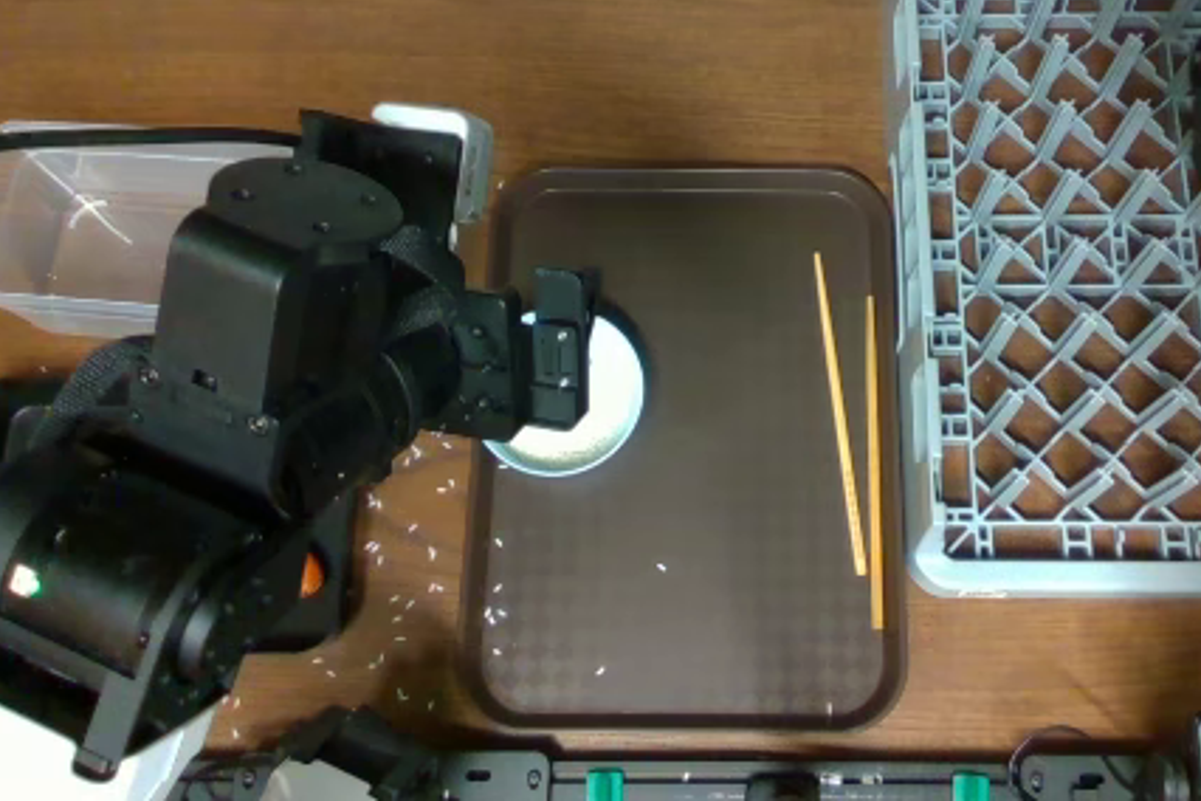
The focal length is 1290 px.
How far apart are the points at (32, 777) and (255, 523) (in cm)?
8.7
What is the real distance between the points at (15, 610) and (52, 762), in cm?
4.3
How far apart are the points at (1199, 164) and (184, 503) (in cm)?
50.5
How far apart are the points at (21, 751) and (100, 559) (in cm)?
5.8
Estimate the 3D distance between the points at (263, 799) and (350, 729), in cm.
7.4
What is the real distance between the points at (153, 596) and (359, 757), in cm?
38.6
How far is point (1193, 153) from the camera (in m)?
0.659
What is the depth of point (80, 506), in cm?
35.6
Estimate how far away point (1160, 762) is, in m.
0.713
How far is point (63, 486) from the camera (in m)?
0.359
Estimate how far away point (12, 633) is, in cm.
35.0
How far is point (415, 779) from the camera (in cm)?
68.9
